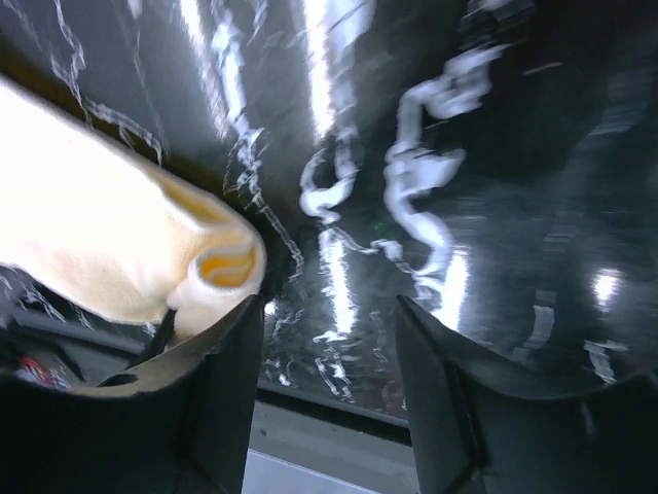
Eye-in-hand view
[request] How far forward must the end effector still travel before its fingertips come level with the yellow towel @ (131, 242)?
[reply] Close to 6.9 centimeters.
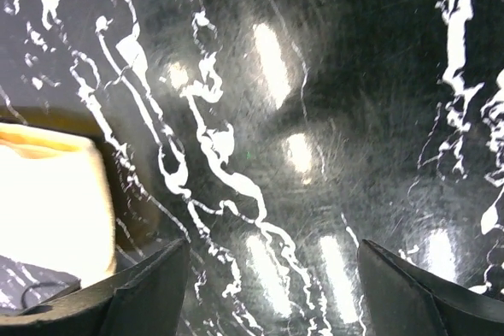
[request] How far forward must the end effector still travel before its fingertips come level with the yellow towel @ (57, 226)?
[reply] Close to 7.5 centimeters.
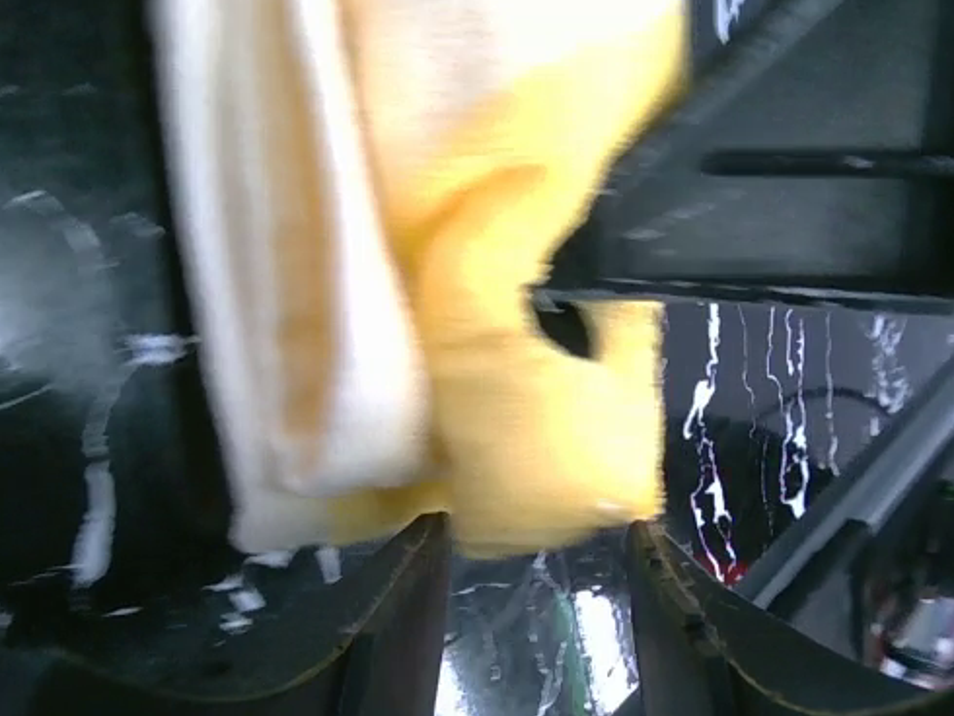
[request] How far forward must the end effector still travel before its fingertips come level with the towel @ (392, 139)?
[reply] Close to 2.7 centimeters.
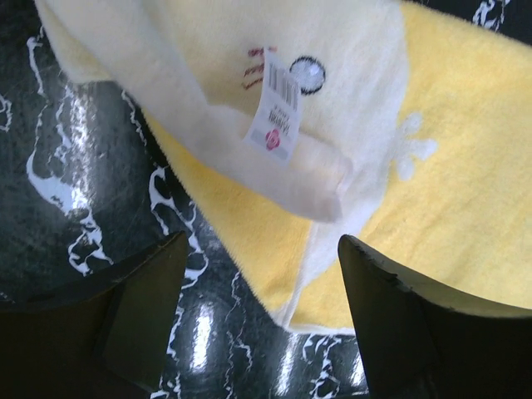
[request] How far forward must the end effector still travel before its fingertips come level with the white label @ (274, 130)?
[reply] Close to 4.6 centimeters.
